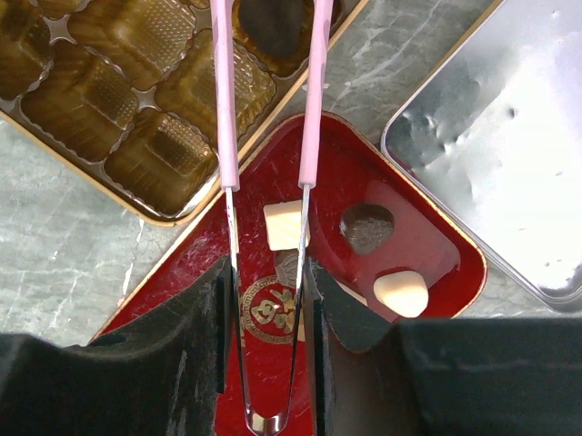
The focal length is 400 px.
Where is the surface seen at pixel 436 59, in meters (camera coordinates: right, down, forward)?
(0.083, -0.090, 0.224)

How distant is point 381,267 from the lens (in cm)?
26.5

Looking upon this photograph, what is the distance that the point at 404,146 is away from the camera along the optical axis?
0.779 feet

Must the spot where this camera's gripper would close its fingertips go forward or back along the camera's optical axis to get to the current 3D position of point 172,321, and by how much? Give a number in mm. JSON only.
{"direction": "back", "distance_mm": 62}

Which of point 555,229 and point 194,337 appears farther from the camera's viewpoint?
point 555,229

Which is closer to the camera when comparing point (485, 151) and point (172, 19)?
point (172, 19)

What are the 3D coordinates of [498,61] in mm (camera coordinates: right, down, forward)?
(118, -89, 223)

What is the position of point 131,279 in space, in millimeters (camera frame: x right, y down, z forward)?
(-107, 41, 263)

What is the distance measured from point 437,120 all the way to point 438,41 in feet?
0.14

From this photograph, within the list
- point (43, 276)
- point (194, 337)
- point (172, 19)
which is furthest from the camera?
point (43, 276)

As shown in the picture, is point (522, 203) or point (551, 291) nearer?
point (522, 203)

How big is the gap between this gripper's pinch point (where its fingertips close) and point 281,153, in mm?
104

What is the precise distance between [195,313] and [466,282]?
0.22 m

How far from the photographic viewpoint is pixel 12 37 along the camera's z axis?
0.20 meters

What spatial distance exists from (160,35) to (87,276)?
0.16m

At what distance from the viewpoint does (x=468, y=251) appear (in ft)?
0.82

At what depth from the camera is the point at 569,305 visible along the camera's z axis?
272 mm

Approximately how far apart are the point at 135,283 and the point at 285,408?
0.15 metres

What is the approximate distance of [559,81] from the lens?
0.750 feet

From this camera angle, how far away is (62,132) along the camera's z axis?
18.4cm

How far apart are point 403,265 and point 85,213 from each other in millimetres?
209

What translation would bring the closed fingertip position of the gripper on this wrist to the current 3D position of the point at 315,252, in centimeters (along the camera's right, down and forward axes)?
(2.4, 0.4, 11.0)

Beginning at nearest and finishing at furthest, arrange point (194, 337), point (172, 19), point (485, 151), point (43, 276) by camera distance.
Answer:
point (194, 337)
point (172, 19)
point (485, 151)
point (43, 276)

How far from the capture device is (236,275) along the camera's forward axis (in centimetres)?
14.4

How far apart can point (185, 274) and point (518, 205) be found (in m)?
0.22

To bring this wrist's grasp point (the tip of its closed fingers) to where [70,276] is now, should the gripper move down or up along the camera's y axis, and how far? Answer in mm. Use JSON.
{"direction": "down", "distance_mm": 21}

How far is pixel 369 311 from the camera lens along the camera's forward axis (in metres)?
0.09
